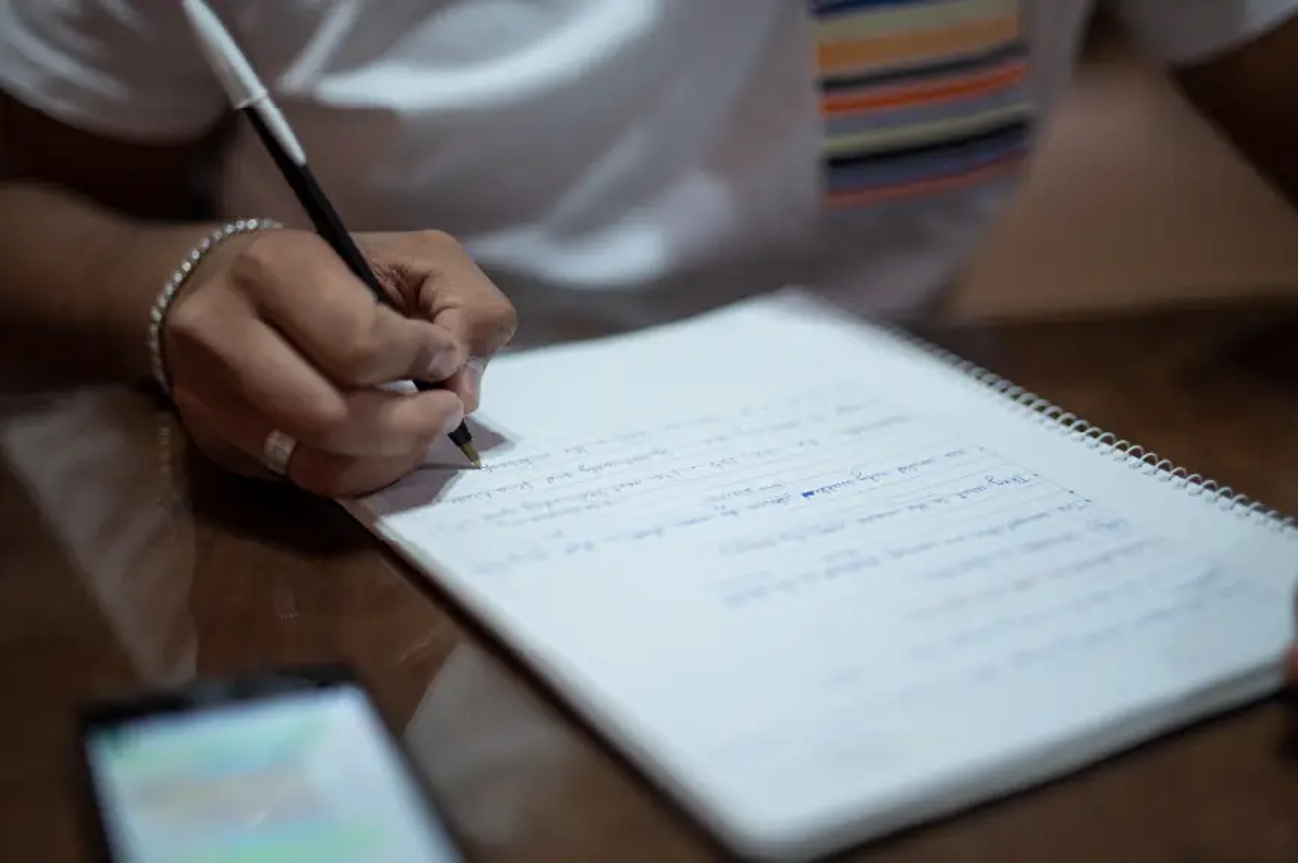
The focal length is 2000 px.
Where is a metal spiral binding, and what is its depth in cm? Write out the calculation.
Pixel: (1105, 440)
Endpoints: (886, 326), (1297, 536)
Apparent size = √((1297 − 886)² + (536 − 326)²) = 462 px
Actual size ≈ 14.6 cm
Distance = focal length × actual size ÷ apparent size = 2000 × 14.6 ÷ 462 = 63.2 cm
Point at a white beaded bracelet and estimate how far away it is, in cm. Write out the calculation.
Pixel: (180, 282)
Endpoints: (153, 377), (240, 219)
Apparent size = √((240 − 153)² + (377 − 219)²) = 180 px
Actual size ≈ 6.0 cm
Distance = focal length × actual size ÷ apparent size = 2000 × 6.0 ÷ 180 = 66.7 cm
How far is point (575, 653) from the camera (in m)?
0.518
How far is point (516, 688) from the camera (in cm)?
52.4
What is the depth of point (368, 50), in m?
0.766
